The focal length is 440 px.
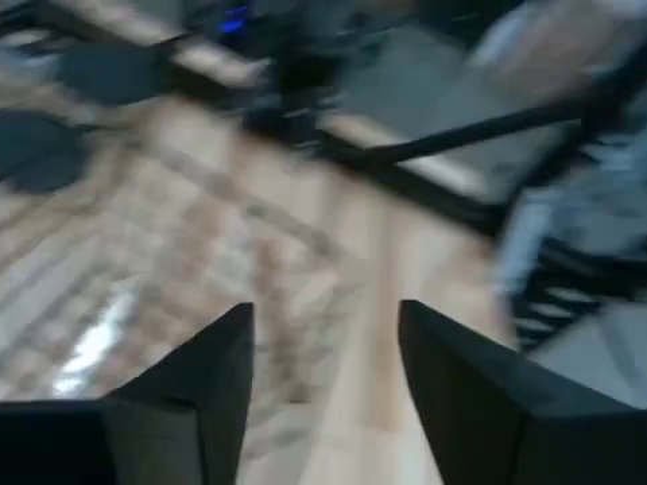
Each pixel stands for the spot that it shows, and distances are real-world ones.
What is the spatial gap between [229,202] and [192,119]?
0.487 ft

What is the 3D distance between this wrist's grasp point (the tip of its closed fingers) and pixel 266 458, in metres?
0.245

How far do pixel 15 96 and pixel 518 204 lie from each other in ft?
2.093

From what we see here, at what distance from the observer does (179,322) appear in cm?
35.1

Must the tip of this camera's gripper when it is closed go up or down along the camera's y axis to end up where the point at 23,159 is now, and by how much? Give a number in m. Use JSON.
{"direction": "up", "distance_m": 0.099}

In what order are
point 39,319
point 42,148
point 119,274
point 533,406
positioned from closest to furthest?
point 533,406 < point 39,319 < point 119,274 < point 42,148

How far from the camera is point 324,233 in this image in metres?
0.500

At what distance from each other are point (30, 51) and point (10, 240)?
299mm

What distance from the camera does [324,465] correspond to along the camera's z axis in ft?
1.063

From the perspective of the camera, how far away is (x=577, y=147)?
1.859 ft

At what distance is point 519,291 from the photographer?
1.938 ft

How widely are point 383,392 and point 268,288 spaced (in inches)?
5.51

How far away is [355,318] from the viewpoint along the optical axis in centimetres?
43.4

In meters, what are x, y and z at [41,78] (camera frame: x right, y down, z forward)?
(-0.322, -0.187, 0.473)

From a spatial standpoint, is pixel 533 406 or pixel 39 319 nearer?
pixel 533 406

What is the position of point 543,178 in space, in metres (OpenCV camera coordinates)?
(0.294, -0.086, 0.605)

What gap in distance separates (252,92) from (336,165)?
0.493 feet

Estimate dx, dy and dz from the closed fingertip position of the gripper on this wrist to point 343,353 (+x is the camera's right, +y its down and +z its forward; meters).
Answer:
(0.015, 0.081, 0.290)

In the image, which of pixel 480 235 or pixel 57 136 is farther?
pixel 480 235

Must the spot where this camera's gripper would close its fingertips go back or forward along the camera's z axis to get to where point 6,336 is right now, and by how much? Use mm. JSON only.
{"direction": "forward", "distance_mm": 178}

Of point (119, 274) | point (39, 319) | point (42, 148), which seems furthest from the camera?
point (42, 148)

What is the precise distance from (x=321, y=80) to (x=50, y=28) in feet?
1.193

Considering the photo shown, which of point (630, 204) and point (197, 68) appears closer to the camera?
point (197, 68)

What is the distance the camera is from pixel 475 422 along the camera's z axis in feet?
0.241

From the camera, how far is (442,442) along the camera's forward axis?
0.280 feet

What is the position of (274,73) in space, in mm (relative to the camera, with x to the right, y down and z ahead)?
(-66, -225, 578)

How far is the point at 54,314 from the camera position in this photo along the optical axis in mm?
312
